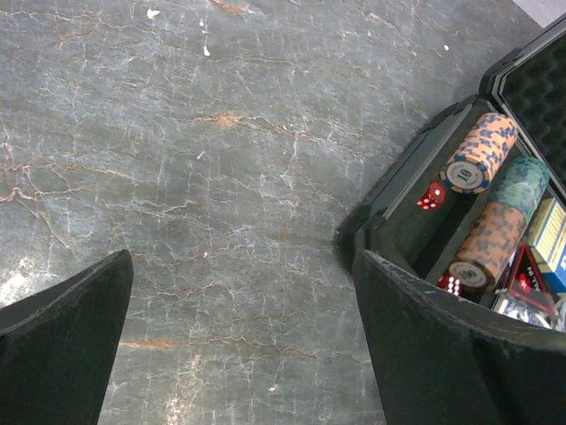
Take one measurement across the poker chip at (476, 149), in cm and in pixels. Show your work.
Real span ≈ 3.6 cm
Opposite edges: (463, 140), (499, 166)
Span in the image = √((499 − 463)² + (166 − 140)²) = 44 px
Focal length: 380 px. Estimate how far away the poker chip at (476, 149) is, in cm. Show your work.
Depth = focal length × real span ÷ span in the image = 380 × 3.6 ÷ 44 = 31.1 cm
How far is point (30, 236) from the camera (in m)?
0.226
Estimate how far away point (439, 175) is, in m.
0.310
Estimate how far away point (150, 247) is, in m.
0.254
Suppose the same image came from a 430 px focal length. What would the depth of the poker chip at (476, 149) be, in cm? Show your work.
Depth = focal length × real span ÷ span in the image = 430 × 3.6 ÷ 44 = 35.2 cm
